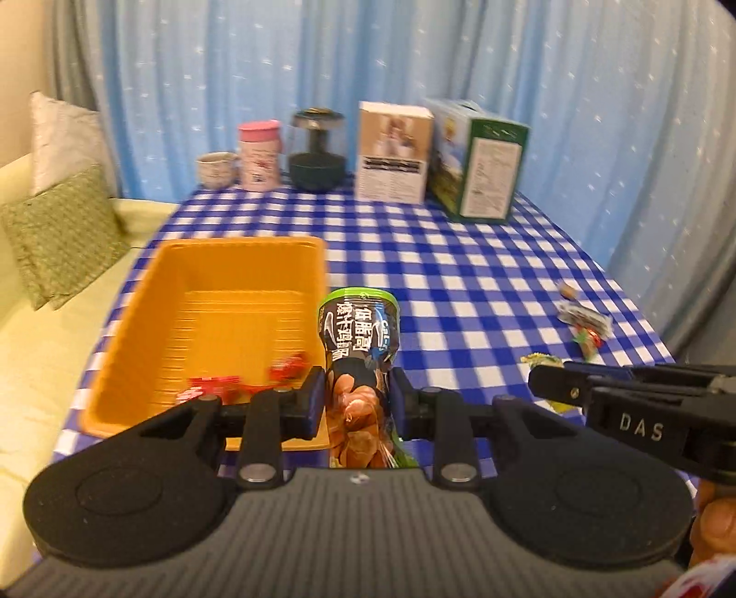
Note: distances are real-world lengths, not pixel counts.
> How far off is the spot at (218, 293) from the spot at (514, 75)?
32.0 inches
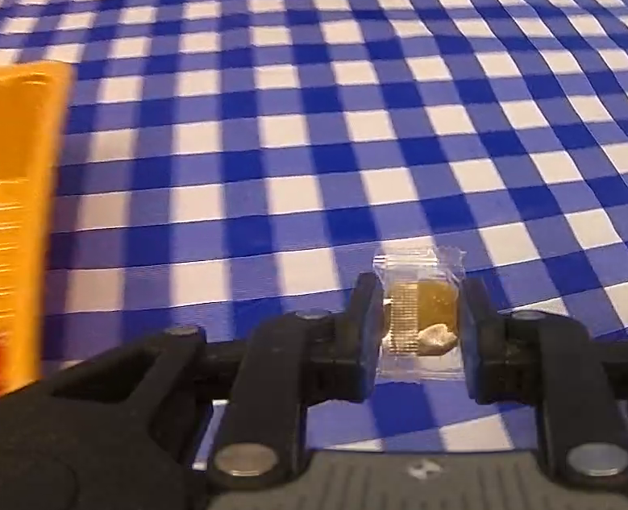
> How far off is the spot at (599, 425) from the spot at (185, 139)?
13.5 inches
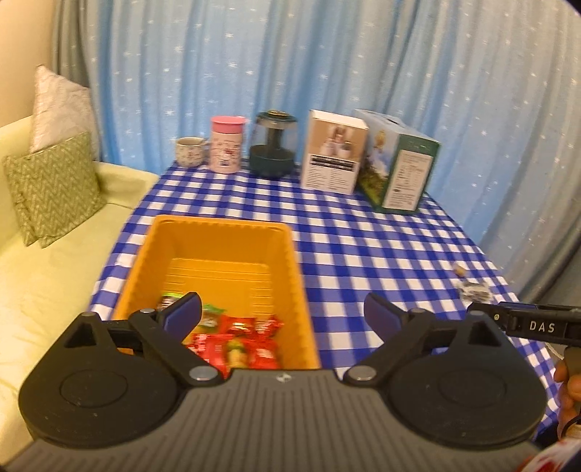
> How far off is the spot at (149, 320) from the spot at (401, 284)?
17.8 inches
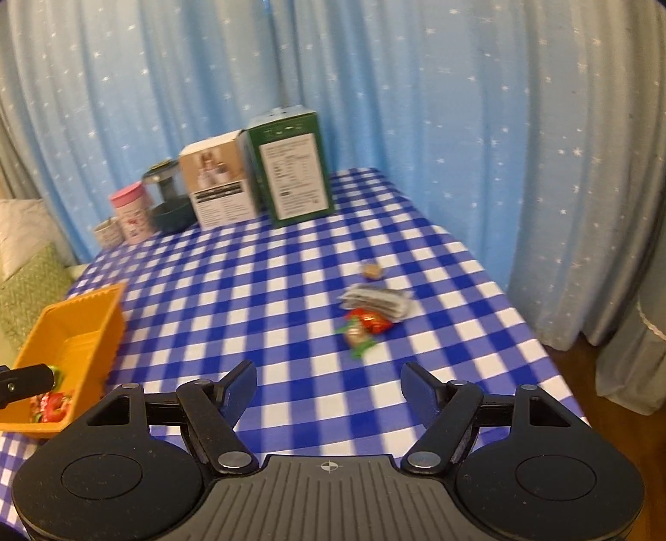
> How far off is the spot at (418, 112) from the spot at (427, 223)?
17.0 inches
